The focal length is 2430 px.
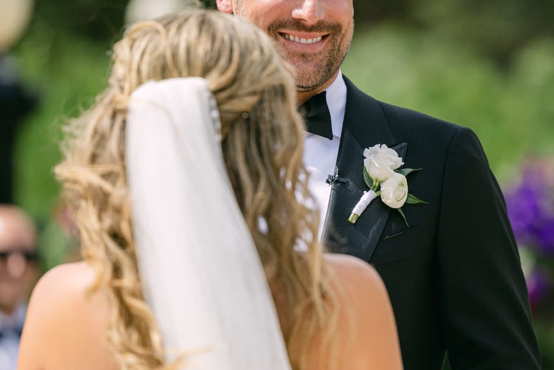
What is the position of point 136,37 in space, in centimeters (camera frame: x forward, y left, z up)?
(408, 24, 25)

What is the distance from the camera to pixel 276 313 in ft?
12.6

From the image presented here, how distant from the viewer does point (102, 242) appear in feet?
12.6

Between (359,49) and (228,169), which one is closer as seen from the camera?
(228,169)

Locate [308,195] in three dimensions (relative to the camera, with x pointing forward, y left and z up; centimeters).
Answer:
(400, -5, -2)

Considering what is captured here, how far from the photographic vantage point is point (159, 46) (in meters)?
4.00

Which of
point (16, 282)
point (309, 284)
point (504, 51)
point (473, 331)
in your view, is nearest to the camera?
point (309, 284)

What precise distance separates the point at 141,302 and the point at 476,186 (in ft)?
5.02

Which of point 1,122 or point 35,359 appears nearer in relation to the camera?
point 35,359

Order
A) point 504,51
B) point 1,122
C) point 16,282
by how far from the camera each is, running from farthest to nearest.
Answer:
point 504,51
point 1,122
point 16,282

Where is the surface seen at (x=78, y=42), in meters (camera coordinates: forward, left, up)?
(32.89, 2.68, 1.93)

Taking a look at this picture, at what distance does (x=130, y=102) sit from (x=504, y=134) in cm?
1767

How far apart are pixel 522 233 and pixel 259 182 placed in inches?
422

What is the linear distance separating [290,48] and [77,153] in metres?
1.36

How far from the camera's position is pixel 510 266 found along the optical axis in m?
5.05

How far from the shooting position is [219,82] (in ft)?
12.7

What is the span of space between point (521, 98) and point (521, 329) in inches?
738

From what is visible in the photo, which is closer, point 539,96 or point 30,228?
point 30,228

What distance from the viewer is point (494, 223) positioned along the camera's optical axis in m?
5.07

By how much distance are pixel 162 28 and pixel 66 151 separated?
0.95 ft

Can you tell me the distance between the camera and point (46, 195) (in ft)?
74.4

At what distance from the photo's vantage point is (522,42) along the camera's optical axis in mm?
36996

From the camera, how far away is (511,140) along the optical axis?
2117 cm
